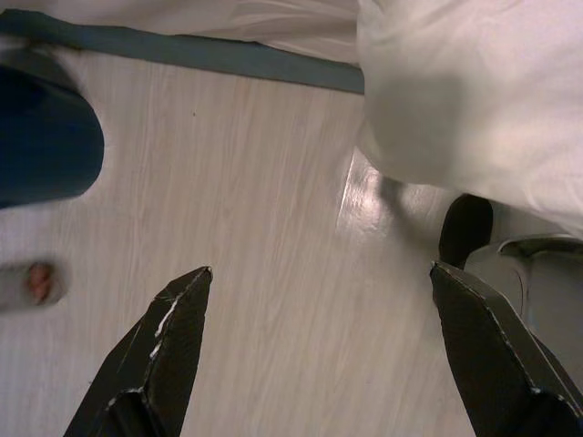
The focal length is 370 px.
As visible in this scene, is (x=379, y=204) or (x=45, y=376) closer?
(x=379, y=204)

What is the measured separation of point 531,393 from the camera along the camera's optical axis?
0.216 ft

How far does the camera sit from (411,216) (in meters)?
0.610

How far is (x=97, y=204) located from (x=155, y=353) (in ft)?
2.524

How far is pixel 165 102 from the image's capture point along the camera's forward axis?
27.36 inches

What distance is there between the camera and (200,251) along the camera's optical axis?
0.717 meters

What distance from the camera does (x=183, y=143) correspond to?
69.6cm

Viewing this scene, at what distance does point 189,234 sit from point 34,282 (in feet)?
1.198

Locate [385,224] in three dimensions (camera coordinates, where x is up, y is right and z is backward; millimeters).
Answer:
(-13, 154, -624)

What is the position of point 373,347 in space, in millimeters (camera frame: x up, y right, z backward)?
(-229, 140, -650)

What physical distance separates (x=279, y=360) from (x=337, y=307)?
154mm

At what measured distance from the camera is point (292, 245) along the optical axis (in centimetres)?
67.1

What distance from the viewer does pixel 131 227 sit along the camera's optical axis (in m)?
0.729

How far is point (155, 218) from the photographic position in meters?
0.724

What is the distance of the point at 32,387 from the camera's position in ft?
2.655

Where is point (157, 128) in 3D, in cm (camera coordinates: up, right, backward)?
(16.8, -26.0, -70.3)

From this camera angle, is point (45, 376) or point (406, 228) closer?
point (406, 228)

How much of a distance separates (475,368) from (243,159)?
2.055 ft

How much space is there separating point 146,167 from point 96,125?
114 millimetres

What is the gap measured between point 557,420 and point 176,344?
7.5cm
